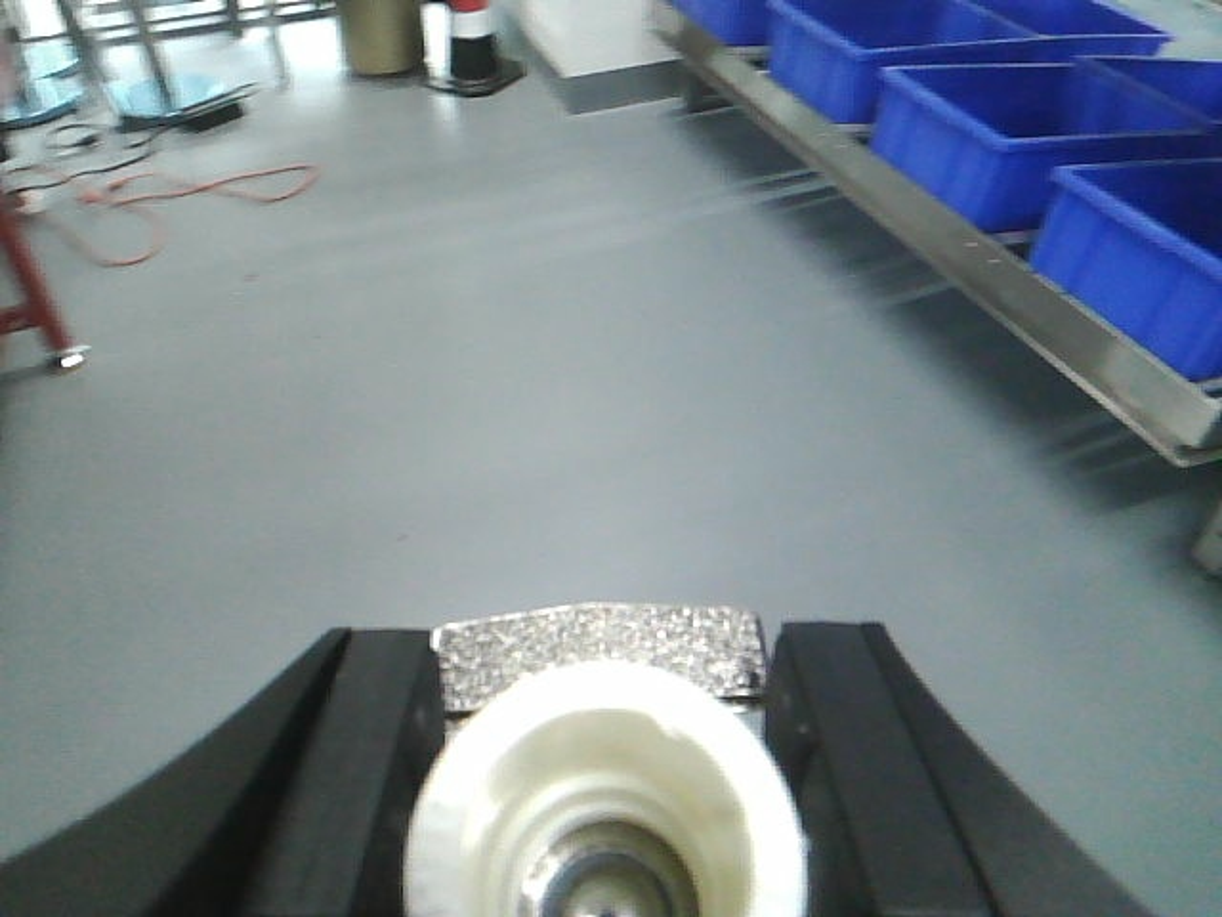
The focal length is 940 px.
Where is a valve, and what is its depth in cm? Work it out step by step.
Position in the image: (575, 734)
Opposite edges: (422, 788), (787, 788)
Span in the image = 787 - 422 = 365 px
Real span: about 4.0 cm
Distance = focal length * real span / span in the image = 940 * 4.0 / 365 = 10.3 cm
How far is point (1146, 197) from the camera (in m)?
1.687
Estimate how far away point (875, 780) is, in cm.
9.3
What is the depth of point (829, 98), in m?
2.221
